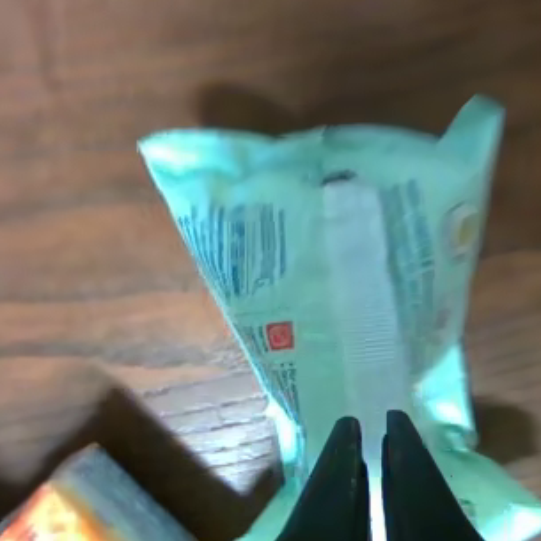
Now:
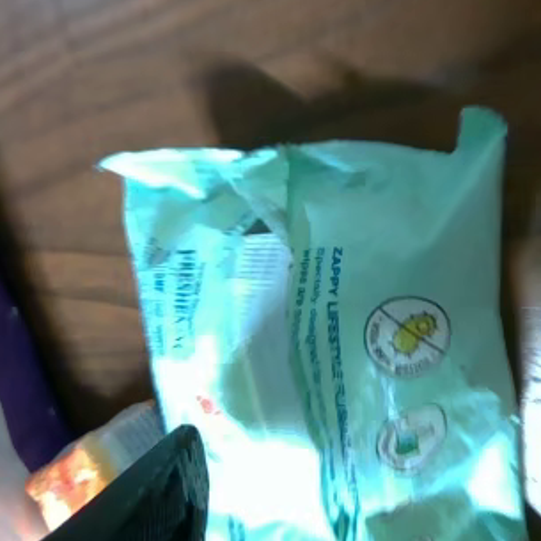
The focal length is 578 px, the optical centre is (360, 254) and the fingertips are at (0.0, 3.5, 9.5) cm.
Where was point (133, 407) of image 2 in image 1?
[76, 453]
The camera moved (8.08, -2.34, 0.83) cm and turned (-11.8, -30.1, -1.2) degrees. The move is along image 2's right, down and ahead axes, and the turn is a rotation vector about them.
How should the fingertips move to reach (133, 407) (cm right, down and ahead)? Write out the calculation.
Same point in image 1: (76, 453)
Lens distortion: small
Corrected for the turn = (76, 453) rotated by (11.8, 30.1, 1.2) degrees = (403, 310)
Disparity in x = 403 - 133 = 270 px
Pixels from centre = 403 - 360 = 43 px
Depth = (focal length × move right - pixels from centre × move ahead) / disparity = (578 × 8.08 - 43 × 0.83) / 270 = (4670.24 - 35.69) / 270 = 4634.55 / 270 = 17.2 cm
Right of the camera = (x - centre x) × depth / focal length = (133 - 360) × 17.2 / 578 = -6.8 cm
Down from the camera = (y - centre y) × depth / focal length = (407 - 254) × 17.2 / 578 = 4.6 cm
Offset = (right, down, depth) - fingertips = (-6.8, 4.6, 17.2) - (0.0, 3.5, 9.5) = (-6.8, 1.1, 7.7) cm
If I closed now, would that point be between the fingertips? no
